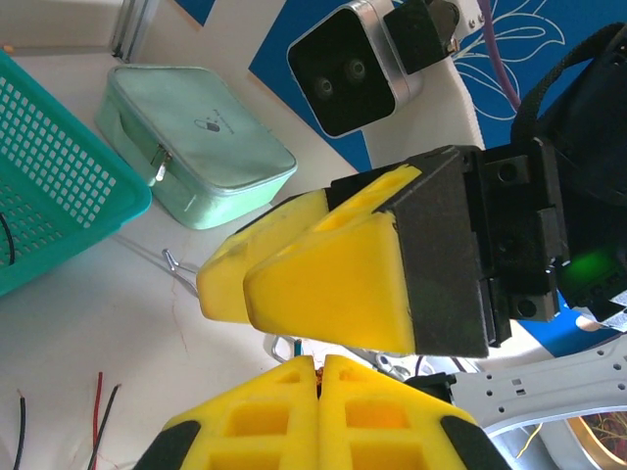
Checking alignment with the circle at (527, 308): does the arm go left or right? right
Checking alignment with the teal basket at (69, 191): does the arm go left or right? left
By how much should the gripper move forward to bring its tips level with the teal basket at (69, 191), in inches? 13.3
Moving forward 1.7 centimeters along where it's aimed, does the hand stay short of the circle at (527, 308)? Yes.
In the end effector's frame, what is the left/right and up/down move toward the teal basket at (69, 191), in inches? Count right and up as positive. (-11.0, -2.8)
